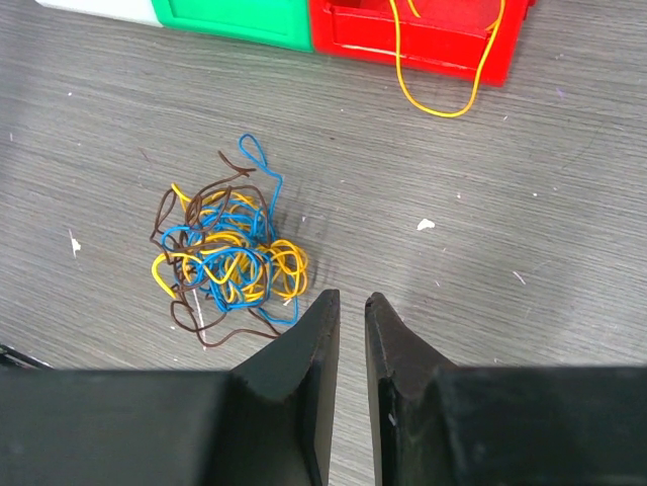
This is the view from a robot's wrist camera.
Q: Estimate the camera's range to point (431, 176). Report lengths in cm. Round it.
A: Estimated at 28 cm.
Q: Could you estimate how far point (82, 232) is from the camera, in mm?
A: 367 mm from the camera.
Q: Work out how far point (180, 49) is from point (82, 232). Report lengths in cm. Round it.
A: I get 17 cm.
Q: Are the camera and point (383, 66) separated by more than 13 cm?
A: Yes.
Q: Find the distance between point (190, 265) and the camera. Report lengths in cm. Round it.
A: Looks like 29 cm.
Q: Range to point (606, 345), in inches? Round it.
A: It's 9 in away.
